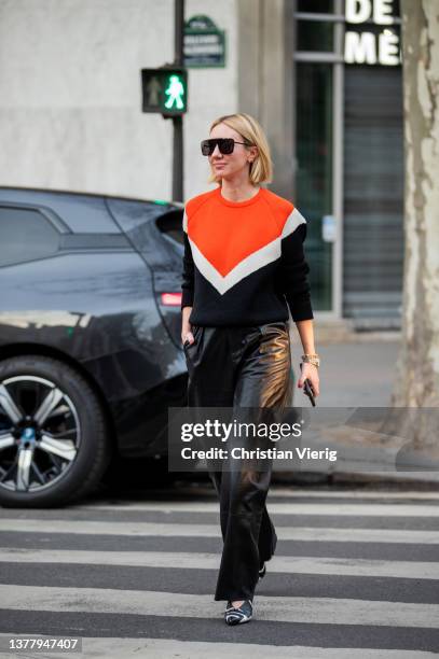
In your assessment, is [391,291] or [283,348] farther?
[391,291]

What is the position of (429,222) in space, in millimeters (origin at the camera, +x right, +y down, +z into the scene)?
(1382, -705, 10023)

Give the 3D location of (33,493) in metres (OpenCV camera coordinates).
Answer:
(-0.97, 0.86, 7.98)

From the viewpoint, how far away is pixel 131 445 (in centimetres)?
793

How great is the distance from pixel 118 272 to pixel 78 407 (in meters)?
0.75

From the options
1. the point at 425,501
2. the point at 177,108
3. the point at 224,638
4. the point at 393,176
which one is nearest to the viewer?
the point at 224,638

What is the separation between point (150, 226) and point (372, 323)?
9.77 metres

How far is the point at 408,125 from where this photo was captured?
398 inches

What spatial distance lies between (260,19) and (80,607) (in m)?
11.9

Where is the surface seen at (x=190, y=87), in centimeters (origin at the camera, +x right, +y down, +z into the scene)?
(-32, -267, 1683)

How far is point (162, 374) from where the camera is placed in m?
7.88

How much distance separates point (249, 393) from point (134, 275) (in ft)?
8.74

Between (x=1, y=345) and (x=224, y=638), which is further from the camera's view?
(x=1, y=345)

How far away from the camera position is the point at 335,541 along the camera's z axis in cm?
718

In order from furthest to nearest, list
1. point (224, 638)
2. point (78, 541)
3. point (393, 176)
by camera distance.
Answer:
point (393, 176)
point (78, 541)
point (224, 638)

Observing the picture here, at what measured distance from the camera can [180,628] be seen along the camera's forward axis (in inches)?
213

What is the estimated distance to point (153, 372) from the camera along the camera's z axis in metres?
7.89

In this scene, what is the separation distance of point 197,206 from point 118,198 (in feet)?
8.96

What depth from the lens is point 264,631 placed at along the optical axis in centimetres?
536

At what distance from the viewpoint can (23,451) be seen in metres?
7.98

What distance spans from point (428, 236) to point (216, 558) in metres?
3.93

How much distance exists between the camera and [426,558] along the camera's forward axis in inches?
263

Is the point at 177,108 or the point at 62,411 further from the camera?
the point at 177,108
